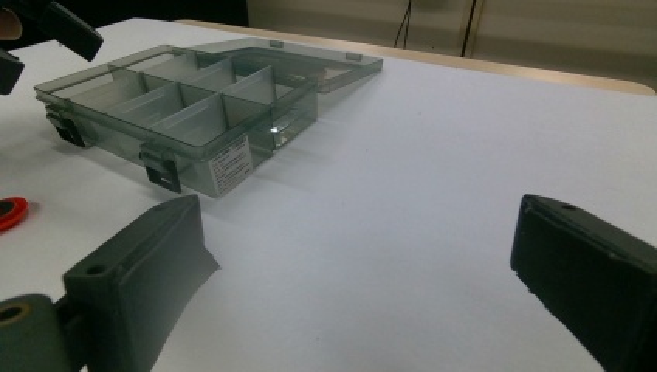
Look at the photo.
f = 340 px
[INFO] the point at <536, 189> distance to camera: 219 millimetres
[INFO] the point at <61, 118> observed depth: 256 millimetres
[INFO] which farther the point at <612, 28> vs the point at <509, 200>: the point at <612, 28>
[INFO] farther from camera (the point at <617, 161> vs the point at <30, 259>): the point at <617, 161>
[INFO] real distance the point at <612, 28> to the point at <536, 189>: 1363 millimetres
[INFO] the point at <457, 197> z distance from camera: 215 millimetres
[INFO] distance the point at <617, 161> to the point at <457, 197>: 130 millimetres
